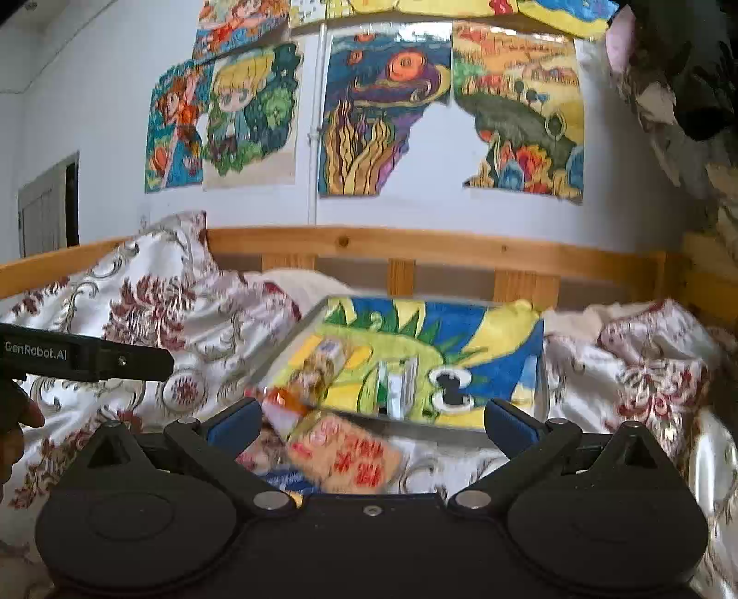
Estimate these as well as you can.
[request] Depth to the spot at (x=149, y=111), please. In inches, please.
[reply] ~27.1 inches
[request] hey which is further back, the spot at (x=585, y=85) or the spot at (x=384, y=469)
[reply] the spot at (x=585, y=85)
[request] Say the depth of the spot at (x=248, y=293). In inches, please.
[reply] ~21.2 inches
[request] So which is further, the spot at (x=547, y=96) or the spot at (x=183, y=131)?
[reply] the spot at (x=183, y=131)
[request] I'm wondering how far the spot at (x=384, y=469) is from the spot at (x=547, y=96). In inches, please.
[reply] ~25.7 inches
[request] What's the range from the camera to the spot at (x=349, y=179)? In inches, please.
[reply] ~24.5 inches
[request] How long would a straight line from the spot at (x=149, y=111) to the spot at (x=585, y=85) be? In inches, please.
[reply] ~42.2 inches
